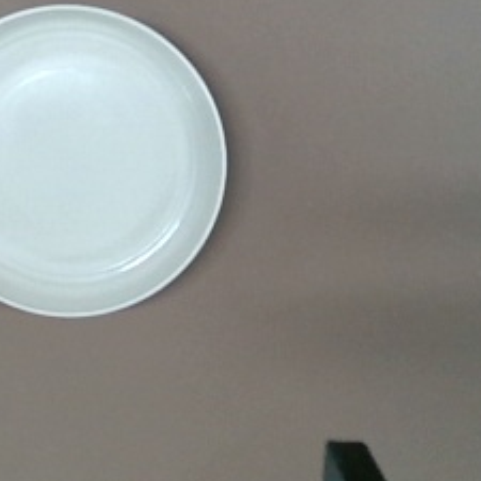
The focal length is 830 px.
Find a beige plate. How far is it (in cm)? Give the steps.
Location: (69, 161)
Edges: (68, 5), (68, 317)
Size in pixels = 317 - 5 = 312 px
True size: about 20.1 cm
Distance = focal length * true size / size in pixels = 830 * 20.1 / 312 = 53.5 cm
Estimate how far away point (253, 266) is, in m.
0.551
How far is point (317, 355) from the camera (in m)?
0.559
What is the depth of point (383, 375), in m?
0.559
